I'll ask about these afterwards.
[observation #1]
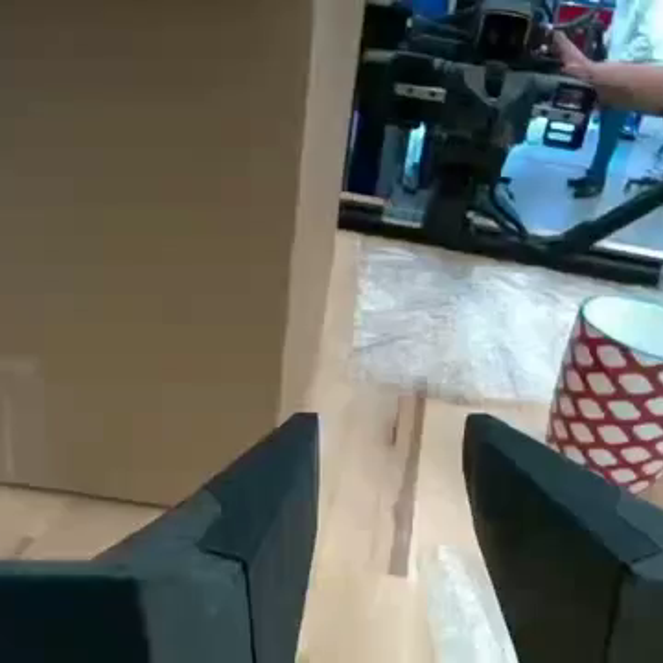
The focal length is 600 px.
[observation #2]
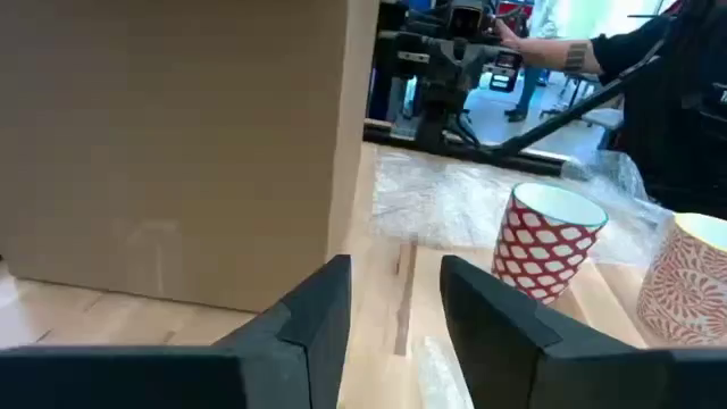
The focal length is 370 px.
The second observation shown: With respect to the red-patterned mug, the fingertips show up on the left side of the frame.
